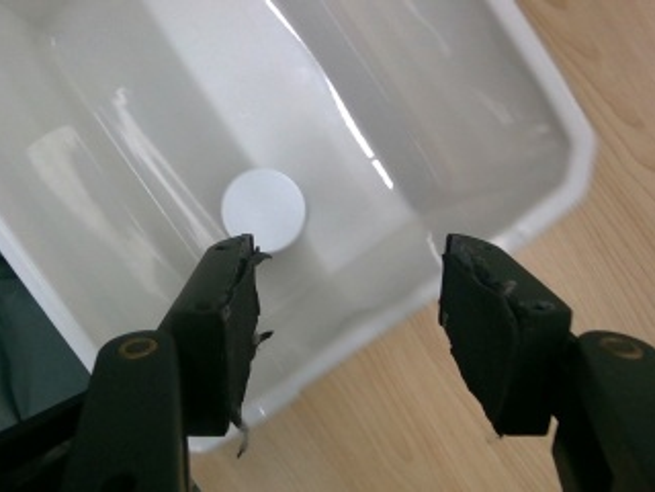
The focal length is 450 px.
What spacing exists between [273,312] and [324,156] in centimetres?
9.7

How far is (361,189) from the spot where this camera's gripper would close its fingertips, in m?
0.156

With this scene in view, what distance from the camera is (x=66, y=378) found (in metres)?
0.386

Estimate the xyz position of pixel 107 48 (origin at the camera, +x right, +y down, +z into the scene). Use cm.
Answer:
(-12.9, -11.6, 25.5)

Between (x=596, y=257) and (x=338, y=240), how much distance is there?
0.154 metres

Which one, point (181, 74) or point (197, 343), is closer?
point (197, 343)

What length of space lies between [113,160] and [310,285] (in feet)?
0.445

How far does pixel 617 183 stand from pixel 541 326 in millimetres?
241

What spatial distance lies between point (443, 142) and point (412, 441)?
182mm

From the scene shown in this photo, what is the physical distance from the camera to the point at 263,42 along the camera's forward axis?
255 mm

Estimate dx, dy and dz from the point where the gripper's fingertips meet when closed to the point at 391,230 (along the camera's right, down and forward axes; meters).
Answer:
(0.032, -0.015, 0.151)

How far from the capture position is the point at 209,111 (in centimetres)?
25.9

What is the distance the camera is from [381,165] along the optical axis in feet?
0.857

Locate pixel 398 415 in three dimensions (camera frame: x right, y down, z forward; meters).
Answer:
(0.043, 0.104, 0.275)

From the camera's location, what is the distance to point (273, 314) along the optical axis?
0.264m

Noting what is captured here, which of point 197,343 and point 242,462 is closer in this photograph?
point 197,343

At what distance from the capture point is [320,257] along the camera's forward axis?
0.265m

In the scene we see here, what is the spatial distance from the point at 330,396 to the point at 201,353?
8.48 inches

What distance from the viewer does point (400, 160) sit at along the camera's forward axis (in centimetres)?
26.1

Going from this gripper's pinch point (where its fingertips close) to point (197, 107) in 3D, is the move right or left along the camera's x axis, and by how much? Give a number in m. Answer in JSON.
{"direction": "left", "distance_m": 0.082}

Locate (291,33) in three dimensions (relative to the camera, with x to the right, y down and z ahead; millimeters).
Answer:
(-21, -122, 255)

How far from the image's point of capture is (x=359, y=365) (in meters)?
0.272

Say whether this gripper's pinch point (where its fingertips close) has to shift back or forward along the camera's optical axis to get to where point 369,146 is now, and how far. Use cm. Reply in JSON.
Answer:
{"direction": "forward", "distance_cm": 14.8}

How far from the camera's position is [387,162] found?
26.1 centimetres
